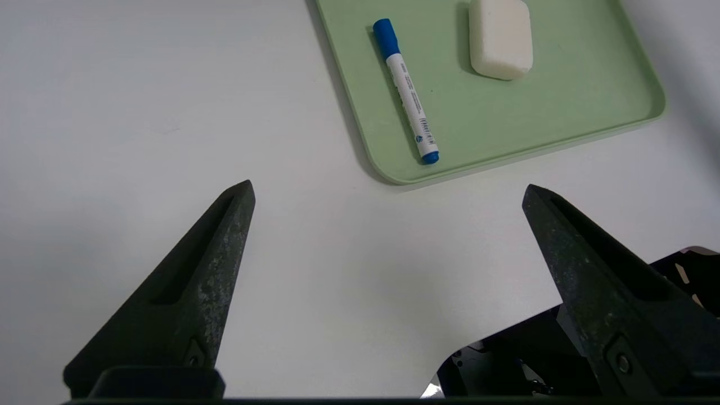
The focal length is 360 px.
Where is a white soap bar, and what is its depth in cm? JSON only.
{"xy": [501, 35], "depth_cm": 35.6}
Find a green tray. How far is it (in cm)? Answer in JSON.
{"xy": [588, 93], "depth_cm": 40.4}
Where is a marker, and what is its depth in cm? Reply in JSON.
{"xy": [383, 30], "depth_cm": 33.7}
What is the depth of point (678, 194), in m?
0.402
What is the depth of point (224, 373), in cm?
25.3
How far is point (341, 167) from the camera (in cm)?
31.2
